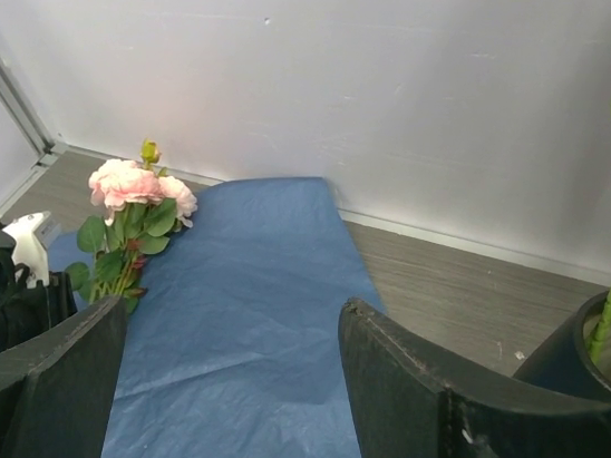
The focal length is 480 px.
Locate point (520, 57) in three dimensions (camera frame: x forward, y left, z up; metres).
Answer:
(0.416, -0.169, 0.137)

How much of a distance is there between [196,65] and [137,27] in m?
0.08

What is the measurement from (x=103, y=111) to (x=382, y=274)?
46.5cm

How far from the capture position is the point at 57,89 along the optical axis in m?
0.69

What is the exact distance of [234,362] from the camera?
1.618ft

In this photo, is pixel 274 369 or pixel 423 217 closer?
pixel 274 369

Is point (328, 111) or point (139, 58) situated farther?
point (139, 58)

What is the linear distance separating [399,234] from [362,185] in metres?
0.07

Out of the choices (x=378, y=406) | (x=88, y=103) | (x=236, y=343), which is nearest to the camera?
(x=378, y=406)

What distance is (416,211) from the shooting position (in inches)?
23.04

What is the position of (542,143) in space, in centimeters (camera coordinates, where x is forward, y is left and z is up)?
(46.5, -20.9, 7.6)

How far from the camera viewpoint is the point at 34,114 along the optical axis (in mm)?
760

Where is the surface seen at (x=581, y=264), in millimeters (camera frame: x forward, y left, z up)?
(536, -281, -38)

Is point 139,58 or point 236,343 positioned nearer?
point 236,343

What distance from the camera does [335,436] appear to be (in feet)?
1.43

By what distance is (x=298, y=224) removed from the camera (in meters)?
0.59

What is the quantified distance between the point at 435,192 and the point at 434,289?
0.11 meters

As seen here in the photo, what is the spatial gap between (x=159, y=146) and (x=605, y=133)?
1.734ft

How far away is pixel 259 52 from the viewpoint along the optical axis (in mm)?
507

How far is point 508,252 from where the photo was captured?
55.3 cm

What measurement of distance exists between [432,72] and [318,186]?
0.640 ft

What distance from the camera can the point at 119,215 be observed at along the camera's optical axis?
0.56 m

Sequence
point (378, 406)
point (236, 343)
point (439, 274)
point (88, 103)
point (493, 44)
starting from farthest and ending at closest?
point (88, 103) → point (439, 274) → point (236, 343) → point (493, 44) → point (378, 406)
